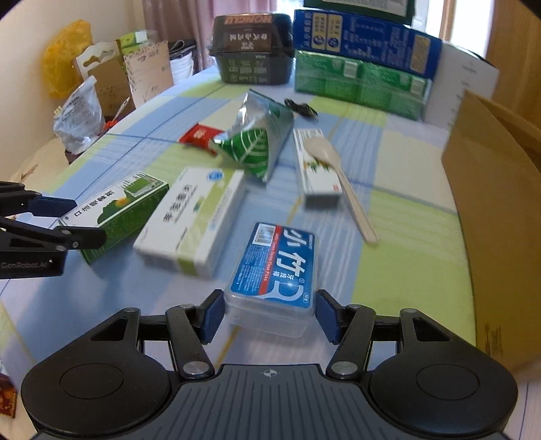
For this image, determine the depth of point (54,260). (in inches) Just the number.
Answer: 4.6
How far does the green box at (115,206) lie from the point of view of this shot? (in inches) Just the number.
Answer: 8.1
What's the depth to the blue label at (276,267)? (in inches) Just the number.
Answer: 5.6
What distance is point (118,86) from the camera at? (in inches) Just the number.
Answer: 33.7
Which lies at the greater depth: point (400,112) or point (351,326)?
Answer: point (400,112)
